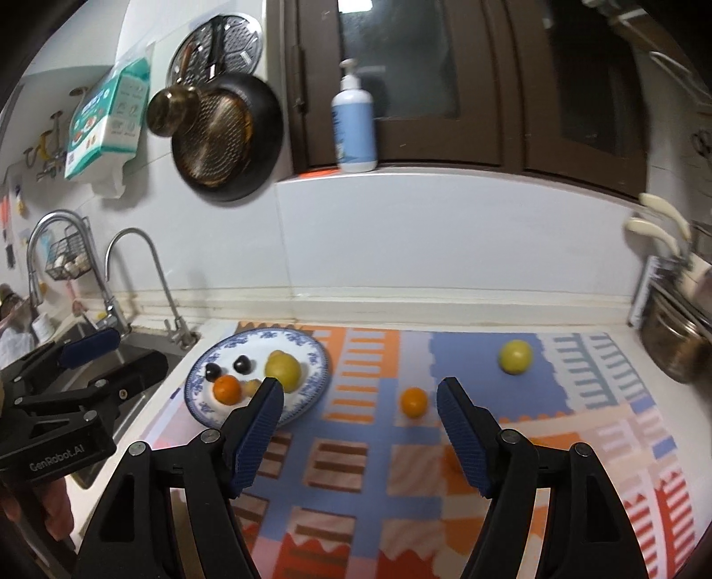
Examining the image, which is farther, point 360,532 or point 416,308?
point 416,308

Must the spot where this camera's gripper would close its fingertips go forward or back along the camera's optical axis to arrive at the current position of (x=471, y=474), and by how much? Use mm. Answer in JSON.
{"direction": "back", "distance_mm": 57}

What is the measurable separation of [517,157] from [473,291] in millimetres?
251

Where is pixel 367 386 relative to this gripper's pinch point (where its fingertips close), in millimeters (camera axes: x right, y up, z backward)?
(9, -67, -215)

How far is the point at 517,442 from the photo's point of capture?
0.069 meters

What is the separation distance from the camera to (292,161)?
423mm

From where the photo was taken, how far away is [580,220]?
0.330 m

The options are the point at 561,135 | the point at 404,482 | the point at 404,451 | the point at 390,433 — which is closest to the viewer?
the point at 404,482

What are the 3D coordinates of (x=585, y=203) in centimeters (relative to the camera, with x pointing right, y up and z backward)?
(37.0, 16.8, -31.3)

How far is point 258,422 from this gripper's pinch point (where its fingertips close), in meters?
0.057

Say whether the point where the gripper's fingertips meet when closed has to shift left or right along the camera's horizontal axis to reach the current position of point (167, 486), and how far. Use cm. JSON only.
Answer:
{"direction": "left", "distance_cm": 6.4}

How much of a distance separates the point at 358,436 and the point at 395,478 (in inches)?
2.56

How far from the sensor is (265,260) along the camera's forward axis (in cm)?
45.7

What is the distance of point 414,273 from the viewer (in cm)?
43.2

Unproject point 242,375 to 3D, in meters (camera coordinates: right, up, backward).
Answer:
(-0.173, -0.101, -0.367)

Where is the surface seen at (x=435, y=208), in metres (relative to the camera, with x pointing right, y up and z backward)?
(0.110, 0.143, -0.372)

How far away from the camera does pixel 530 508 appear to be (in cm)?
4.4

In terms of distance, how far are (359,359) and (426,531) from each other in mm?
254

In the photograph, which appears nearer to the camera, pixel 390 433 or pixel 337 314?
pixel 390 433

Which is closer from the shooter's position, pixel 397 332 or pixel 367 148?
pixel 367 148

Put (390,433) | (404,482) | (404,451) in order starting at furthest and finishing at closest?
(390,433) > (404,451) > (404,482)

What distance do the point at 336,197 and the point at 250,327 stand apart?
0.273 meters

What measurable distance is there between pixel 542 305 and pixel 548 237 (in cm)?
11.9

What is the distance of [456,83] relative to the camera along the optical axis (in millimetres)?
318

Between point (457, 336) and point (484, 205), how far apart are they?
20.7cm

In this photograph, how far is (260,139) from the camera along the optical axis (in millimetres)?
318

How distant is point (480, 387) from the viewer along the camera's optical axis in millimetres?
321
